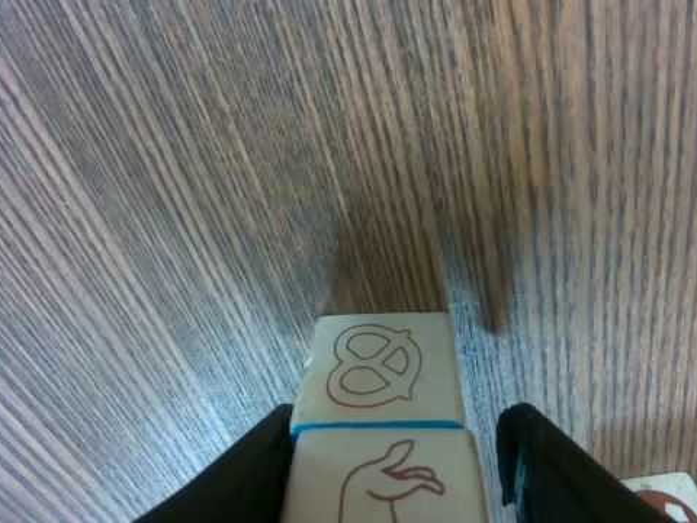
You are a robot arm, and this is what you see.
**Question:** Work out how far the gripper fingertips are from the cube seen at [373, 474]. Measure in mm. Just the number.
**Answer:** 27

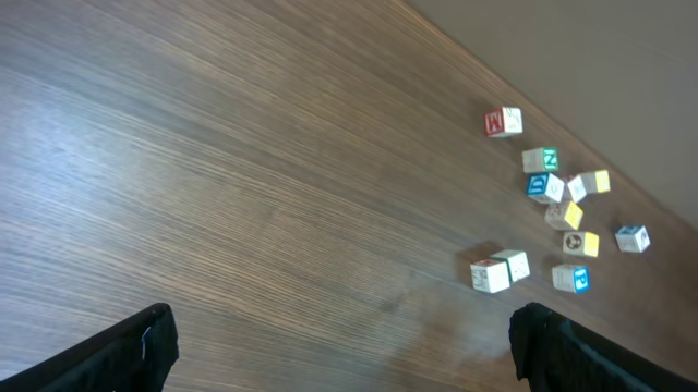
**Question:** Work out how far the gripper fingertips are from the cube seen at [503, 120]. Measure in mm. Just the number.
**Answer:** 399

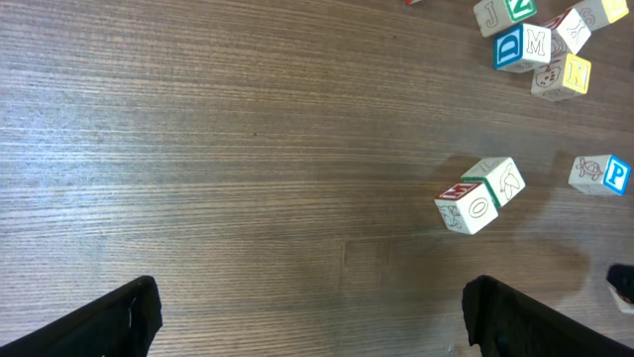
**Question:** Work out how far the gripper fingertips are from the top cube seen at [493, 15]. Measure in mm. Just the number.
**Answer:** 286

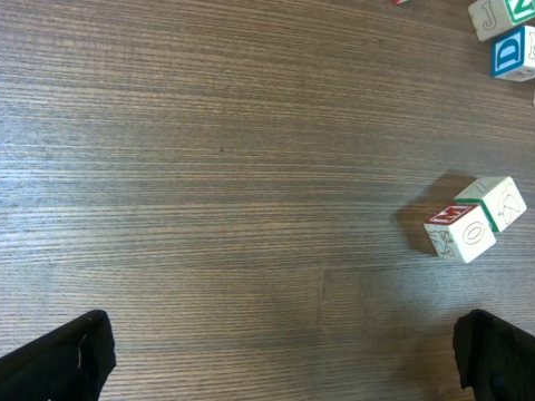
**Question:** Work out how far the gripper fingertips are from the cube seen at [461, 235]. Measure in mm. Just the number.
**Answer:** 188

